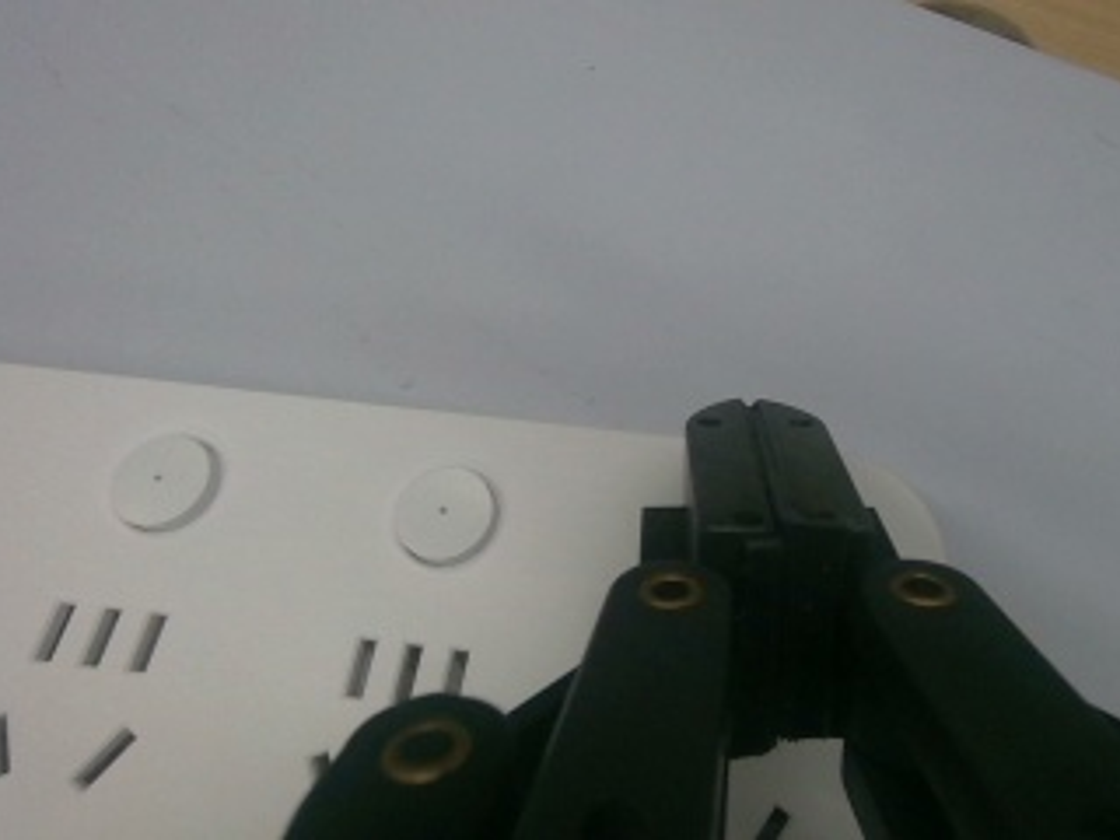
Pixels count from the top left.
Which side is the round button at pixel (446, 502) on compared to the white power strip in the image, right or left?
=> right
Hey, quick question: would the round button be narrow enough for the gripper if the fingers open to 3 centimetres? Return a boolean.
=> true
